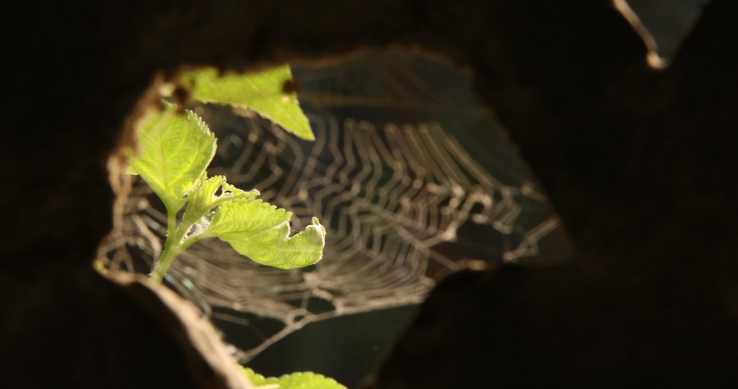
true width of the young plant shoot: 4 cm
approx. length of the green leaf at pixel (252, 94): 3 cm
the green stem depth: 17 cm
